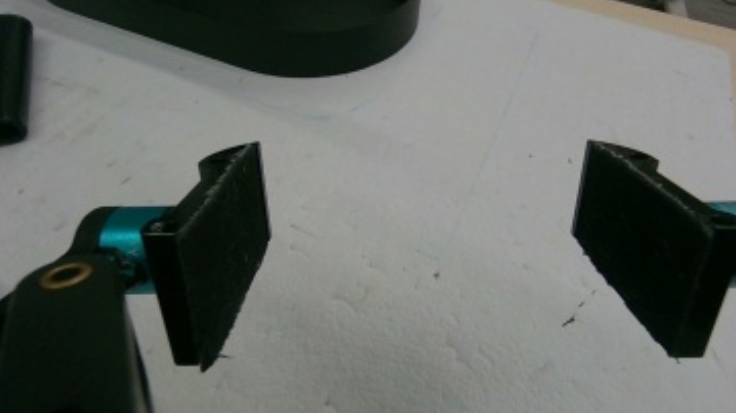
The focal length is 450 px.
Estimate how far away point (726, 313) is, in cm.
17.5
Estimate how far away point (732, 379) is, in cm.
15.8
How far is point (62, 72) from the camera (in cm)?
25.5
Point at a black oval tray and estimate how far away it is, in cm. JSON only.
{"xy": [291, 13], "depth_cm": 30.8}
